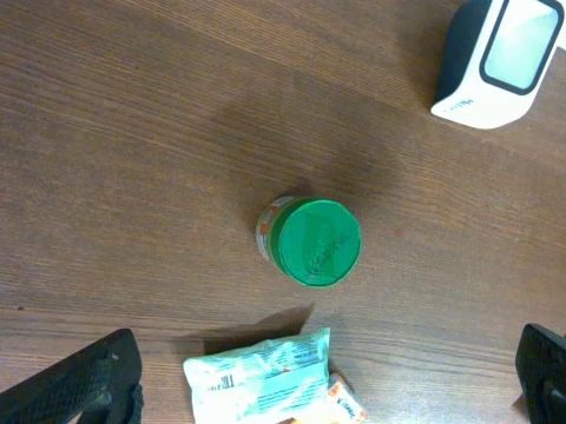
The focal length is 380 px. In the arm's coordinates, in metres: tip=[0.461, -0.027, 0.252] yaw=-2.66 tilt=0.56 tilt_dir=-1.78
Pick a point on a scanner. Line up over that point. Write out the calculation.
Scanner: at (498, 59)
Where the gripper would land: (219, 241)
Offset right in the picture ≈ 0.240 m
Offset up in the picture ≈ 0.169 m
Picture right, in the arm's axes = (cos(yaw), sin(yaw)) = (cos(-2.66), sin(-2.66)) = (-0.886, -0.463)
Picture up, in the arm's axes = (-sin(yaw), cos(yaw)) = (0.463, -0.886)
Move = offset right * picture right + offset up * picture up = 0.240 * (-0.886, -0.463) + 0.169 * (0.463, -0.886) = (-0.134, -0.261) m
Goal = tip + move = (0.461, -0.027) + (-0.134, -0.261) = (0.327, -0.288) m
Distance to move = sqrt((-0.134)^2 + (-0.261)^2) = 0.293 m
Lined up before the move (within 0.02 m)? 0.293 >= 0.02, so no
